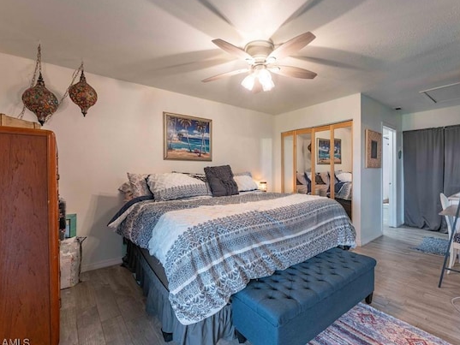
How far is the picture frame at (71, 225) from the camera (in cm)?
267.4
